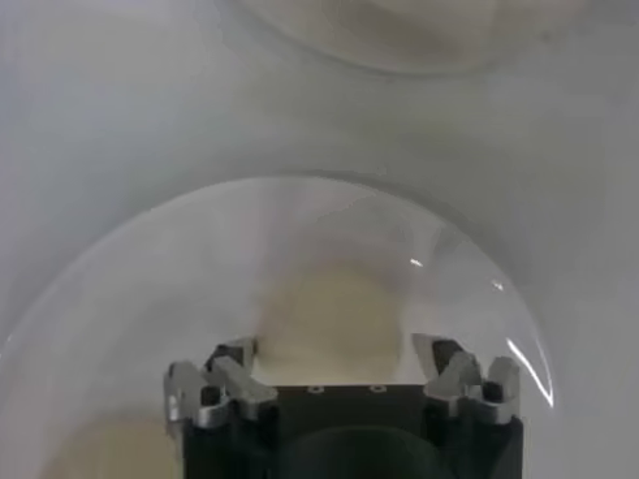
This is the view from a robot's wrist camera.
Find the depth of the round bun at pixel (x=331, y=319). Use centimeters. Approximately 23.7 centimeters.
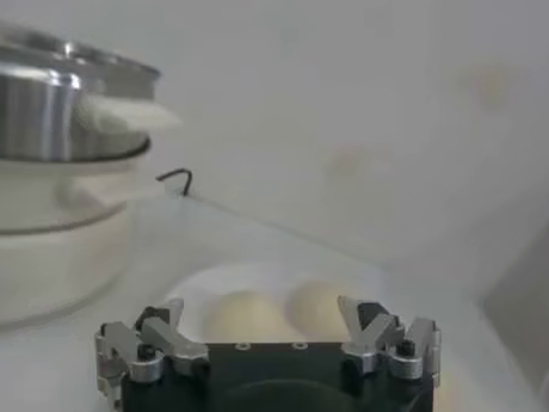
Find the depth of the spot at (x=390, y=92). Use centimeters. Approximately 59.8 centimeters.
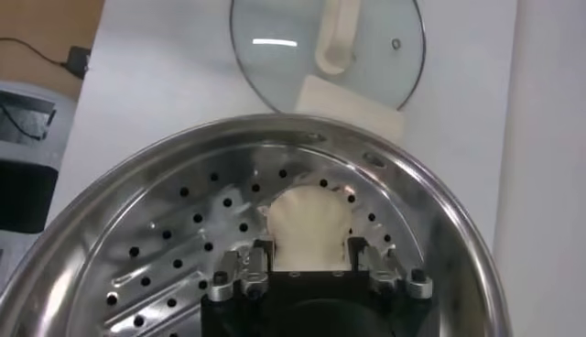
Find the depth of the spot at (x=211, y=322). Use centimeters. Approximately 13.6 centimeters.
